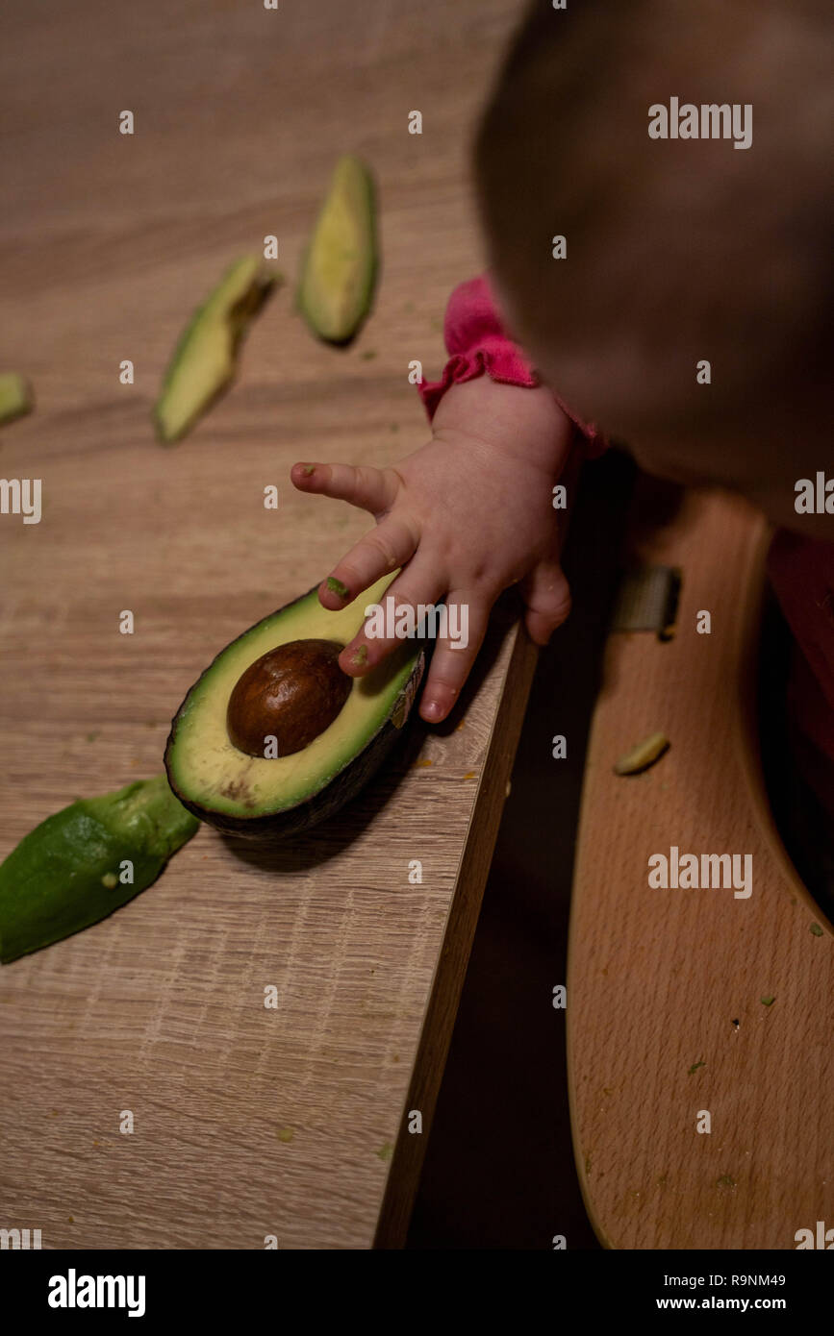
Operator: Pixel (635, 1112) is less than 30 inches from camera, true? (Y/N)
Robot: Y
Operator: The avocado half is less than 40 inches from camera, true? (Y/N)
Robot: Y
Operator: The avocado pit is less than 40 inches from camera, true? (Y/N)
Robot: Y
Operator: Pixel (529, 538) is less than 12 inches from camera, true? (Y/N)
Robot: N
Operator: Pixel (304, 705) is less than 30 inches from camera, true? (Y/N)
Robot: Y
Operator: Pixel (601, 30) is less than 20 inches from camera, true? (Y/N)
Robot: Y
